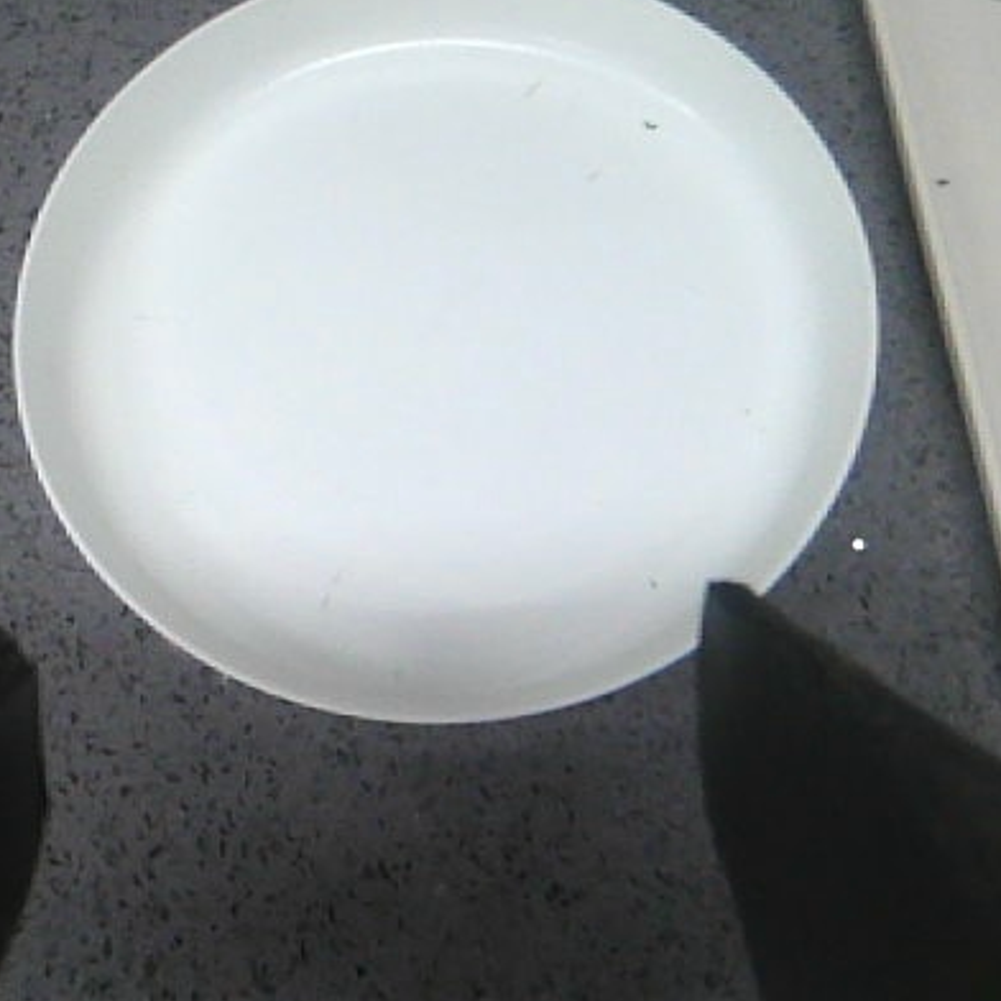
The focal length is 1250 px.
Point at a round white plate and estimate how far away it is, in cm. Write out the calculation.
Location: (445, 297)
Opposite edges: (16, 339), (874, 339)
Span in the image = 874 - 16 = 858 px
Actual span ≈ 18.3 cm
Depth = focal length * actual span / span in the image = 1250 * 18.3 / 858 = 26.7 cm
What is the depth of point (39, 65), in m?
0.337
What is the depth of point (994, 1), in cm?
30.9
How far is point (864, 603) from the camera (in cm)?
25.5
